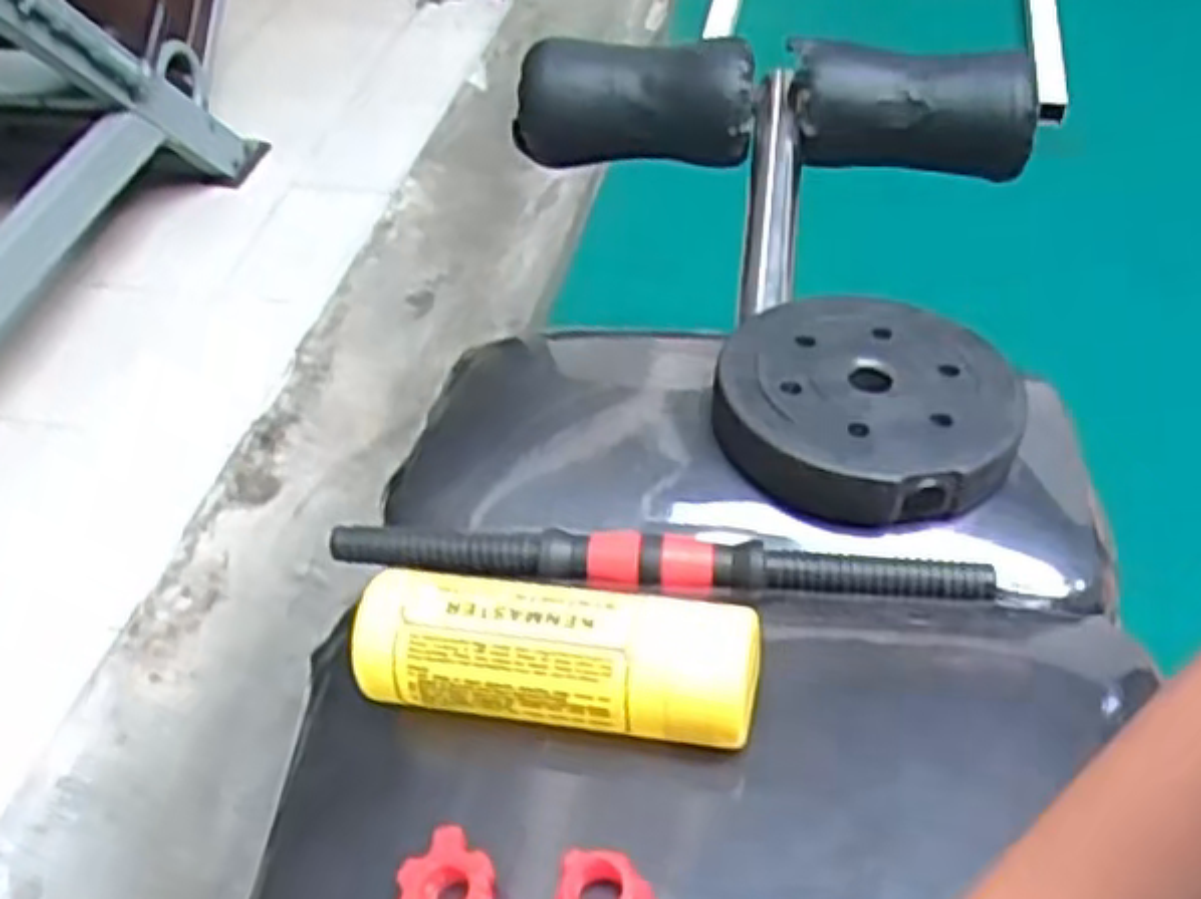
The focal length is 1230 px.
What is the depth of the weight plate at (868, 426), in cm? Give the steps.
Endpoints: (710, 410), (1027, 410)
Actual size ~ 19.6 cm
Size in the image = 1027 - 710 = 317 px
Distance = focal length * actual size / size in the image = 1230 * 19.6 / 317 = 76.1 cm
